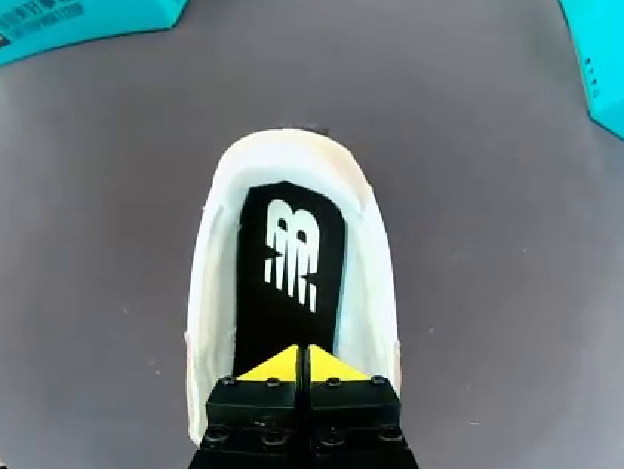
Depth estimate for point (473, 256), please. Report lengths in cm.
20.5
Depth estimate for point (451, 141), please. Report lengths in cm.
20.7
How long would a straight line from point (451, 141) to point (469, 362) be in cm?
16.7
what is distance of point (469, 362) to the camera
Report lengths in cm.
20.2
What's the camera's distance to point (357, 8) in cm?
21.2
Find the distance between point (352, 57) and the camera. Report lengths in cm.
21.1
What's the camera depth reading for point (91, 261) in cm?
21.1
